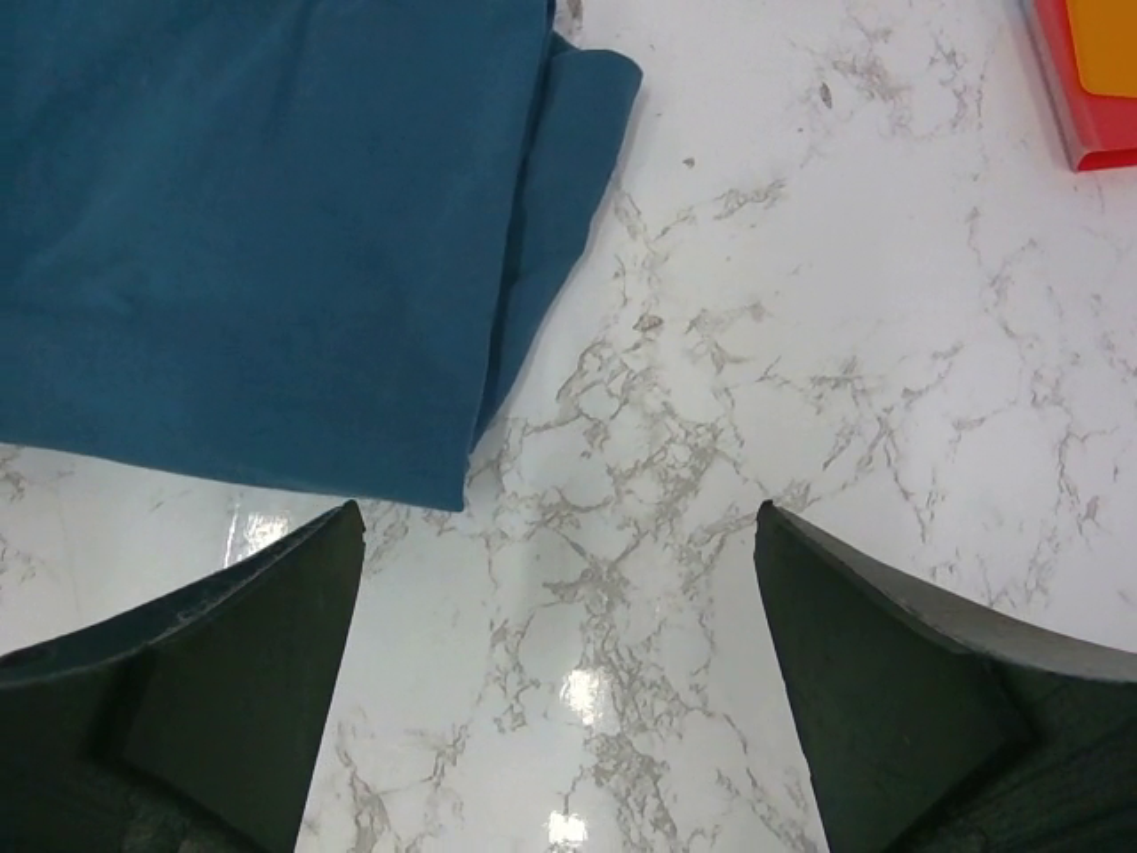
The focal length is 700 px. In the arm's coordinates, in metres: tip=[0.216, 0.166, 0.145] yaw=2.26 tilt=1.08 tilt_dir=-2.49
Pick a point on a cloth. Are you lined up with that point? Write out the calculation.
Cloth: pixel (297, 221)
Going straight down, the gripper lands at: (536, 552)
Gap right in the picture ≈ -0.095 m
Gap up in the picture ≈ 0.126 m
Picture right, in the arm's axes = (cos(yaw), sin(yaw)) = (cos(2.26), sin(2.26)) = (-0.636, 0.772)
Picture up, in the arm's axes = (-sin(yaw), cos(yaw)) = (-0.772, -0.636)
Move = gap right × picture right + gap up × picture up = -0.095 × (-0.636, 0.772) + 0.126 × (-0.772, -0.636) = (-0.037, -0.153) m
Goal = tip + move = (0.216, 0.166) + (-0.037, -0.153) = (0.179, 0.013) m
Length of the move = √((-0.037)² + (-0.153)²) = 0.157 m
Lined up (within 0.02 m)? 0.157 ≥ 0.02, so no
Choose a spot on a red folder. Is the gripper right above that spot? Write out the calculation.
Red folder: pixel (1098, 125)
Going straight down, the gripper lands at: (536, 552)
Gap right in the picture ≈ 0.264 m
Gap up in the picture ≈ 0.195 m
Picture right, in the arm's axes = (cos(yaw), sin(yaw)) = (cos(2.26), sin(2.26)) = (-0.636, 0.772)
Picture up, in the arm's axes = (-sin(yaw), cos(yaw)) = (-0.772, -0.636)
Move = gap right × picture right + gap up × picture up = 0.264 × (-0.636, 0.772) + 0.195 × (-0.772, -0.636) = (-0.318, 0.080) m
Goal = tip + move = (0.216, 0.166) + (-0.318, 0.080) = (-0.102, 0.246) m
Length of the move = √((-0.318)² + 0.080²) = 0.328 m
Lined up (within 0.02 m)? 0.328 ≥ 0.02, so no
